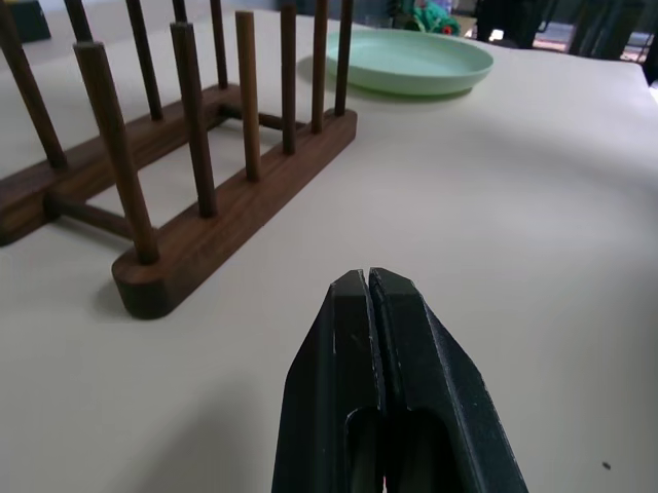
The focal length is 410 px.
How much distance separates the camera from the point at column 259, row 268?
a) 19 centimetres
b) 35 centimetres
a) 19 centimetres
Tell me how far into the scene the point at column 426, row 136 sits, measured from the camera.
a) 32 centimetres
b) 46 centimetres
a) 32 centimetres
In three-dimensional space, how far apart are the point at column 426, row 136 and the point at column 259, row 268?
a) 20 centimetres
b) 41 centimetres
a) 20 centimetres
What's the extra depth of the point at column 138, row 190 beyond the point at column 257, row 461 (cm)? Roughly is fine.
3 centimetres
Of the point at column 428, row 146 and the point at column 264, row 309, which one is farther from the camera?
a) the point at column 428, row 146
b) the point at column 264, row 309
a) the point at column 428, row 146
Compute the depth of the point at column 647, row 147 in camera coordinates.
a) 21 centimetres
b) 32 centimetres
b) 32 centimetres
